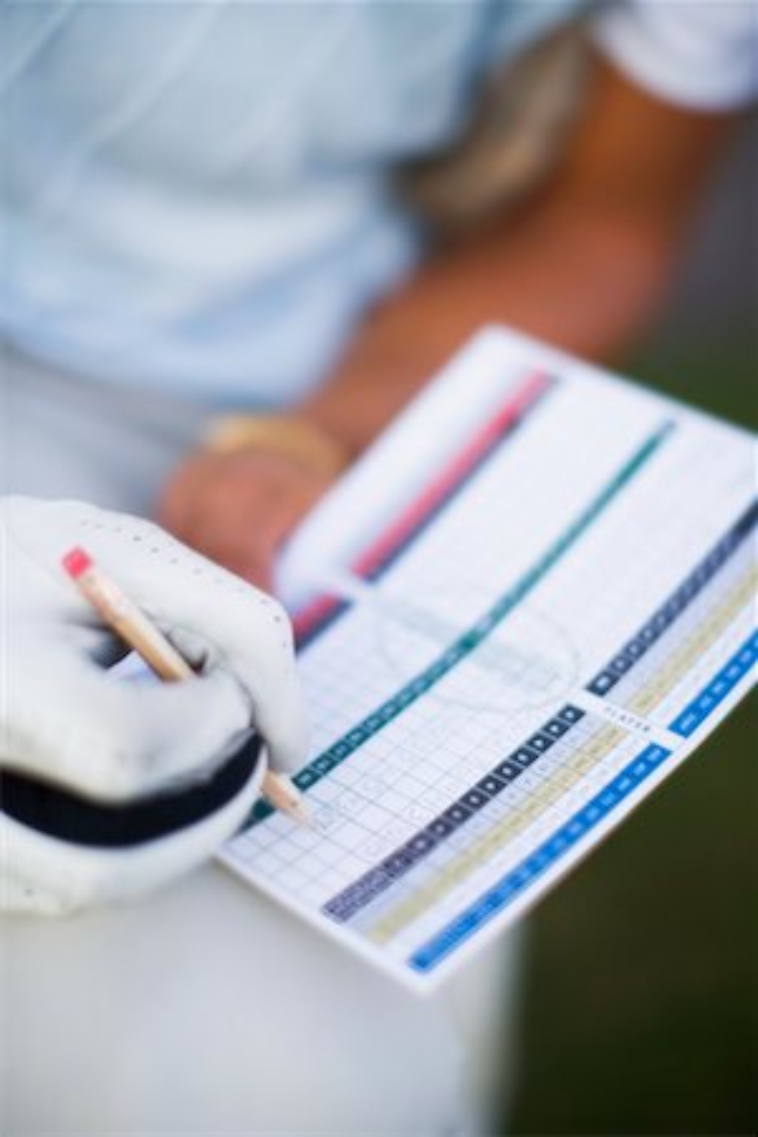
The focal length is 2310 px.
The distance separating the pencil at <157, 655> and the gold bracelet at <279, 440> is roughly 9in.
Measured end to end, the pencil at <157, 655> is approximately 4in.
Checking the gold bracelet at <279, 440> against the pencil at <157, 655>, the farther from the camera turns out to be the gold bracelet.
